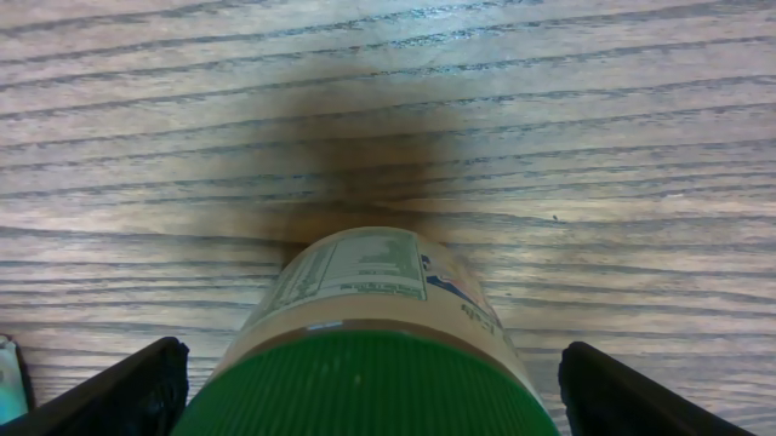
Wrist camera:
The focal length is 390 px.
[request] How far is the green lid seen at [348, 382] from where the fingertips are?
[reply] Approx. 0.040 m
